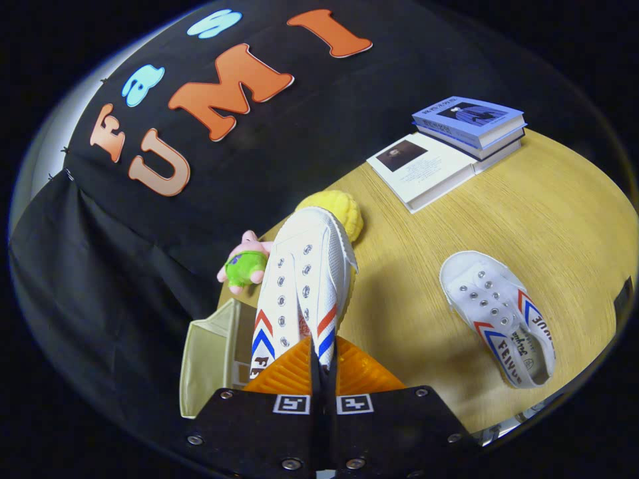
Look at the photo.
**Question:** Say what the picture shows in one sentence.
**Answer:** The picture is a fisheye view of a gripper at a white sneaker over a wooden table, with another sneaker, books and soft toys nearby and a black cloth behind.

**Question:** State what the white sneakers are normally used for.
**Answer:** Wearing on the feet

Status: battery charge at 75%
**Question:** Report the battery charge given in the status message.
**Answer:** 75%

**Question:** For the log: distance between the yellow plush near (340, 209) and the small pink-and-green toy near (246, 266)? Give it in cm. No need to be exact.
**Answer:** 30 centimeters.

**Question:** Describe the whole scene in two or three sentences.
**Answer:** A gripper with orange fingers is holding a white sneaker with red and blue stripes above a wooden table, while a matching sneaker rests on the table to the right. Some books, a yellow plush item, a small pink-and-green toy and a pale bin are also in view. Behind them hangs a black cloth with large orange and blue letters on it.

